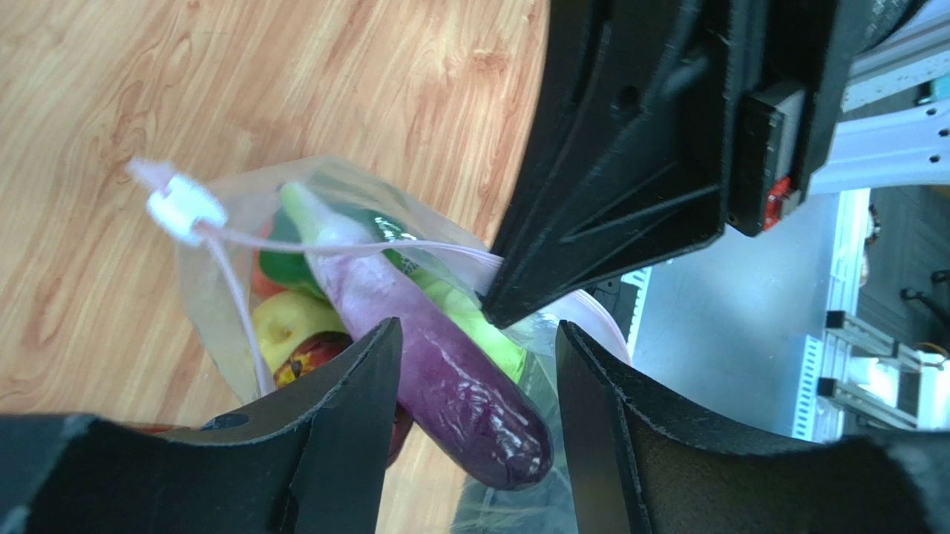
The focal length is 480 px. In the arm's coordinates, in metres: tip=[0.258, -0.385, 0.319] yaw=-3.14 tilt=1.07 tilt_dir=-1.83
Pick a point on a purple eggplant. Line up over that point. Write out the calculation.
Purple eggplant: at (446, 368)
Where the gripper would land: (444, 333)
Gap right in the picture: about -0.001 m
Gap up in the picture: about -0.013 m
Picture right, in the arm's axes = (cos(yaw), sin(yaw)) = (cos(-3.14), sin(-3.14)) = (-1.000, -0.002)
Picture up, in the arm's axes = (-sin(yaw), cos(yaw)) = (0.002, -1.000)
Move = gap right * picture right + gap up * picture up = -0.001 * (-1.000, -0.002) + (-0.013) * (0.002, -1.000) = (0.001, 0.013) m
New position = tip + move = (0.258, -0.385) + (0.001, 0.013) = (0.259, -0.372) m
Length of the move = sqrt(0.001^2 + 0.013^2) = 0.013 m
Already lined up (within 0.02 m)? 0.013 < 0.02, so yes
